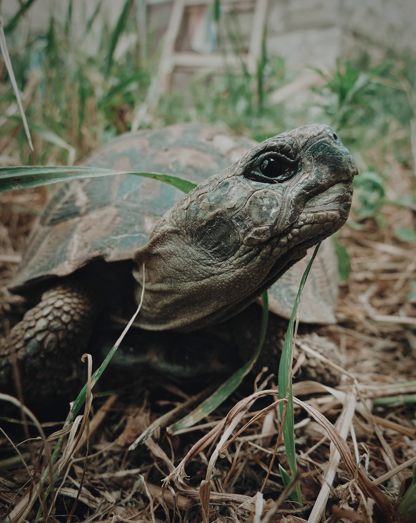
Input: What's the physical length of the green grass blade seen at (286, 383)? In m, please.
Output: 0.077 meters
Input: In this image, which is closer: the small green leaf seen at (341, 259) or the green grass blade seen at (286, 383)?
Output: The green grass blade
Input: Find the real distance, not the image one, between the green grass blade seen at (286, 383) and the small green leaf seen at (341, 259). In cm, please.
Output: 15.1 centimeters
